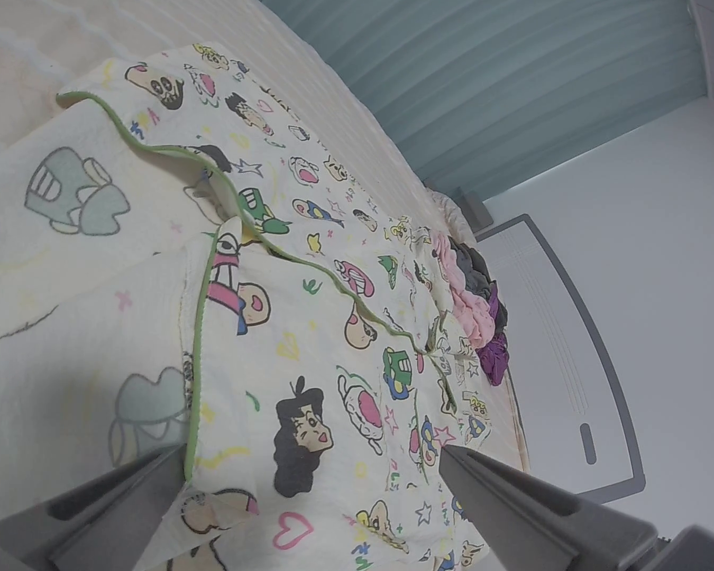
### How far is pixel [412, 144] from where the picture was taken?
Somewhere near 150.0 cm.

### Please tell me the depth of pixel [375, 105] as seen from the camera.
Estimated at 130.6 cm.

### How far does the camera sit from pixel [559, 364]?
105.8 cm or so.

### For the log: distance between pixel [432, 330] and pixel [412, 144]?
About 142.6 cm.

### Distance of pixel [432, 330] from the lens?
Close to 38.7 cm.

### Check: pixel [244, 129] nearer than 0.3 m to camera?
Yes

